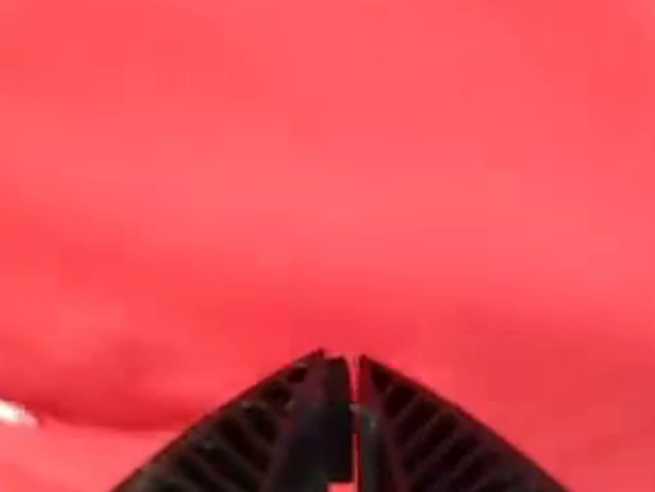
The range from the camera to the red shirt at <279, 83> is 16.5 cm.
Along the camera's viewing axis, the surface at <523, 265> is 17.3 cm out.
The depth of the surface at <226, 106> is 16.8 cm.
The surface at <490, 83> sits 16.1 cm from the camera.
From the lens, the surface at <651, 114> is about 16.0 cm away.
